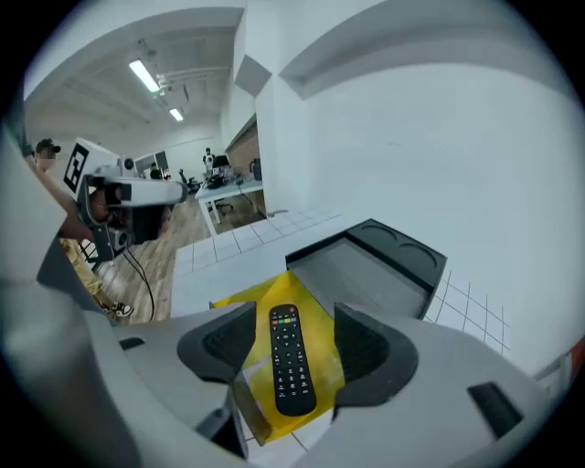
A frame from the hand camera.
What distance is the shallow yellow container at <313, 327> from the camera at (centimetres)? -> Roughly 19.2 cm.
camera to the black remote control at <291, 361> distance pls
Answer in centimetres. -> Roughly 14.1 cm.
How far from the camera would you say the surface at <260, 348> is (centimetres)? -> Roughly 16.7 cm.
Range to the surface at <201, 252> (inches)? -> Roughly 14.3 in.
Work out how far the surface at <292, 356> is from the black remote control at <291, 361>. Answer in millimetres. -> Roughly 8 mm.
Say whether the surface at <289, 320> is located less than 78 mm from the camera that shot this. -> No.
